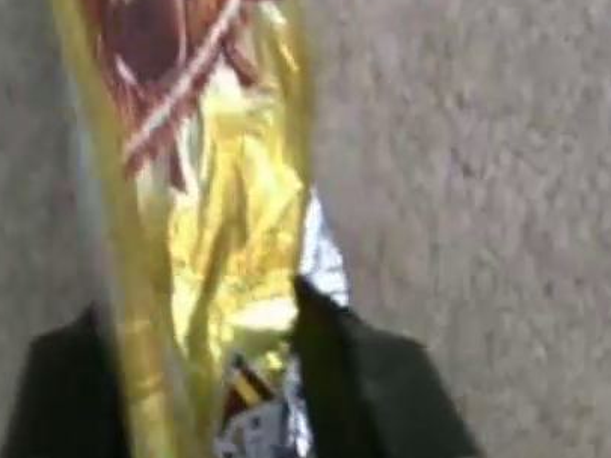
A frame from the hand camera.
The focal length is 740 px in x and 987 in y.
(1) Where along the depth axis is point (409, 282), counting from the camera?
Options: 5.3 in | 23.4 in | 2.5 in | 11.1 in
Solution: 5.3 in
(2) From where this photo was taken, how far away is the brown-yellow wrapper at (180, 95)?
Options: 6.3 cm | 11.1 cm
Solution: 11.1 cm
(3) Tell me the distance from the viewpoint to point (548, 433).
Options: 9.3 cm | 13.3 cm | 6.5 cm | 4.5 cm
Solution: 13.3 cm
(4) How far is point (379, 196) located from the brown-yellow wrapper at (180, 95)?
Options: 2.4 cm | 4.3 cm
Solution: 4.3 cm
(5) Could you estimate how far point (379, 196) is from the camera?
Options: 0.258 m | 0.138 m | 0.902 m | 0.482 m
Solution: 0.138 m
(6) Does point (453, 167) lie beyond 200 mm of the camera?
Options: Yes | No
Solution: No
